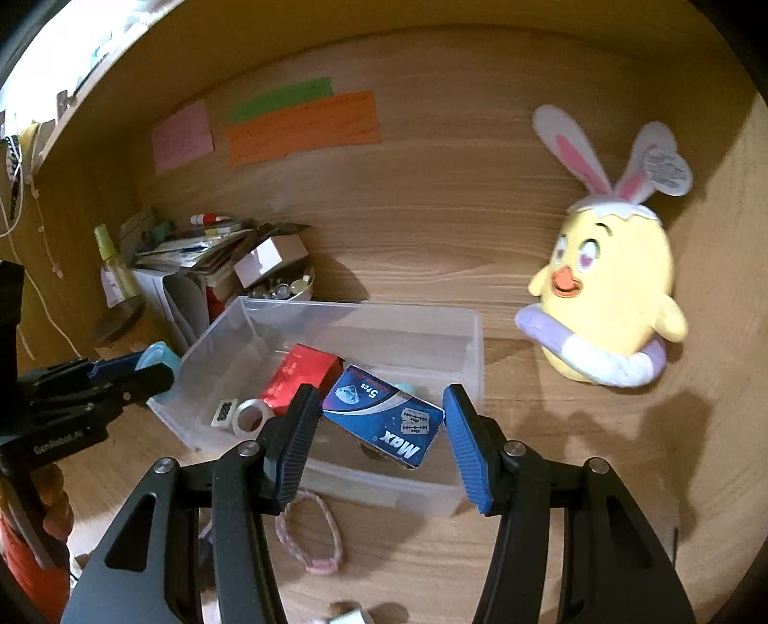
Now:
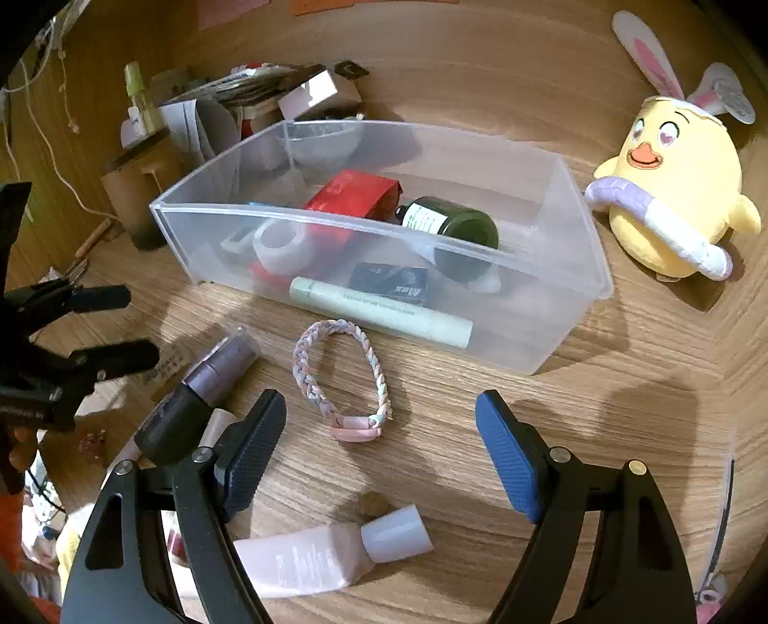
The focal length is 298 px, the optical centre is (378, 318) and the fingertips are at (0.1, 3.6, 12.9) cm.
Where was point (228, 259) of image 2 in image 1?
[216, 434]
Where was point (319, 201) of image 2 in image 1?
[278, 381]
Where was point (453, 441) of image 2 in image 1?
[390, 568]
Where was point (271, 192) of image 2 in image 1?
[240, 362]
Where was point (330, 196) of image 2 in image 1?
[285, 376]
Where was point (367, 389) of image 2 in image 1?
[327, 538]
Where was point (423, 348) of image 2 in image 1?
[365, 507]
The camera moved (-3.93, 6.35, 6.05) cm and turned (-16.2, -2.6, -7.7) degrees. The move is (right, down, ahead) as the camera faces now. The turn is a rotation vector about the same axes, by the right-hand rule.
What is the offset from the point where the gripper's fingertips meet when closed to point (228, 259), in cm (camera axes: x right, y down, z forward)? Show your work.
In image 1: (216, 434)
Lens distortion: too large to triangulate
Depth: about 16.7 cm
Right of the camera: about -9.4 cm
Down from the camera: about -3.7 cm
Offset = (right, down, depth) - fingertips = (-9.4, -3.7, 16.7) - (0.1, 3.6, 12.9) = (-9.5, -7.3, 3.8) cm
Would closing now pinch that exact spot? no
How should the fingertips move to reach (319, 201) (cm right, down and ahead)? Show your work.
In image 1: (278, 381)
Lens distortion: too large to triangulate
Depth: about 22.3 cm
Right of the camera: about -4.7 cm
Down from the camera: about -9.4 cm
Offset = (right, down, depth) - fingertips = (-4.7, -9.4, 22.3) - (0.1, 3.6, 12.9) = (-4.8, -13.0, 9.4) cm
Would closing now pinch that exact spot? no
